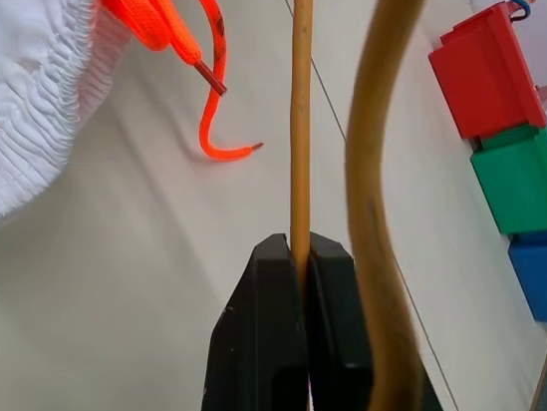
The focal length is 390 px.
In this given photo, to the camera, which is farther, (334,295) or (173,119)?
(173,119)

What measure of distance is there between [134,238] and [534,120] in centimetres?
40.8

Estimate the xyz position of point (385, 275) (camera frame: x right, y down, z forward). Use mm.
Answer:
(18, 11, 63)

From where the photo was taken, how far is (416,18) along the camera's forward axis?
0.054 m

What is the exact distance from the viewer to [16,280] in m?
0.129

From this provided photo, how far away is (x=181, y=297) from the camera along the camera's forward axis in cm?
17.4

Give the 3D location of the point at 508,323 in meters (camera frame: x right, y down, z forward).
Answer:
(0.268, 0.135, 0.456)

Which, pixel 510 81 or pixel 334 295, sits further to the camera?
pixel 510 81

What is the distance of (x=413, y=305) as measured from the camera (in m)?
0.319

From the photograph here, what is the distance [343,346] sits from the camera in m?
0.061

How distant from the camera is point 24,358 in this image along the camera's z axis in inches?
5.06

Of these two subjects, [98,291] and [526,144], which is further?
[526,144]

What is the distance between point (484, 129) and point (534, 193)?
8.6 cm

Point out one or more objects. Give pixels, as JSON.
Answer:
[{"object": "hanger", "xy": [301, 100]}]

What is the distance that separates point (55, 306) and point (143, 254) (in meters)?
0.040

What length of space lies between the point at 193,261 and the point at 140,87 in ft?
0.277

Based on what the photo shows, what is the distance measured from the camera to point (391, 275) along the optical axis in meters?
0.063

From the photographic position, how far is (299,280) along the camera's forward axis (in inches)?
3.05
